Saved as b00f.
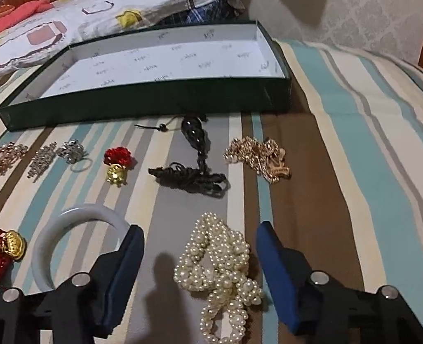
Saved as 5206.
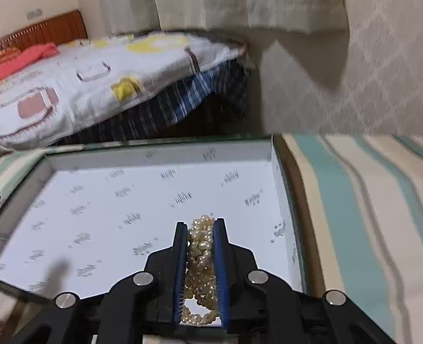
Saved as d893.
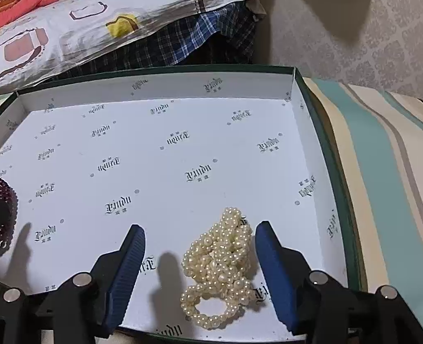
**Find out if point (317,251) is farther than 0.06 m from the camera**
yes

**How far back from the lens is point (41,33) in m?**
0.487 m

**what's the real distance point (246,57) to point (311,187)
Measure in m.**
0.796 m

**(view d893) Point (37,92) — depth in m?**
0.236 m

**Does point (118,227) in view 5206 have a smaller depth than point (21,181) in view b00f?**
no

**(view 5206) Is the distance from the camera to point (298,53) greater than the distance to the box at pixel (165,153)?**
yes

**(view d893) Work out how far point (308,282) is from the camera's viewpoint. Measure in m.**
0.074 m

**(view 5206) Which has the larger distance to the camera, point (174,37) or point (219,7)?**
point (174,37)

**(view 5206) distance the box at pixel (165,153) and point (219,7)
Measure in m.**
0.641 m

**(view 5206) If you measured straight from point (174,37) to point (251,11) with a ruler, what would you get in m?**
0.344 m

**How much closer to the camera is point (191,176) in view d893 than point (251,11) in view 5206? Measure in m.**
0.514 m

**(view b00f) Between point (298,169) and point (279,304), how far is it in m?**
0.111 m

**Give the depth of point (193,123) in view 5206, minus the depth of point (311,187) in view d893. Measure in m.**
0.720 m

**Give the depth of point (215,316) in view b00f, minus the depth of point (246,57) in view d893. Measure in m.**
-0.728 m

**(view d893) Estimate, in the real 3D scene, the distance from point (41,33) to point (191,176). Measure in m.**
0.658 m

